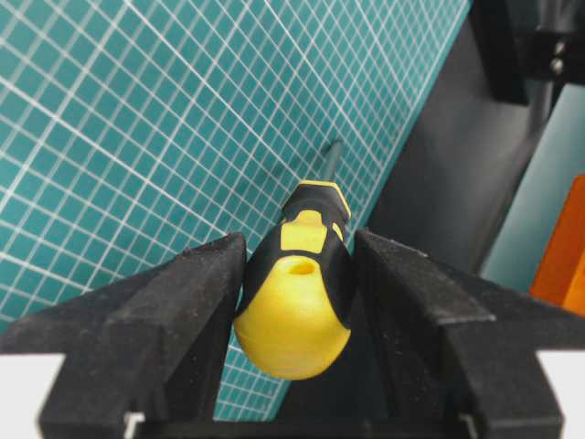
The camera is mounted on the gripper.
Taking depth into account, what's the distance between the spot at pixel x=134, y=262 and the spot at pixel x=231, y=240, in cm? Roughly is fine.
12 centimetres

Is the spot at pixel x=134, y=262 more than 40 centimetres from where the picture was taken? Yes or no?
no

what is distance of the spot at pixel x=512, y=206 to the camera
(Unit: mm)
624 millimetres

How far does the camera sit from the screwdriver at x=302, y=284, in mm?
130 millimetres

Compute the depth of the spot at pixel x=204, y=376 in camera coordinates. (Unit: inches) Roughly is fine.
5 inches

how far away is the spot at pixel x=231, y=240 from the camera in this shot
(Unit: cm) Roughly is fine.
14 centimetres

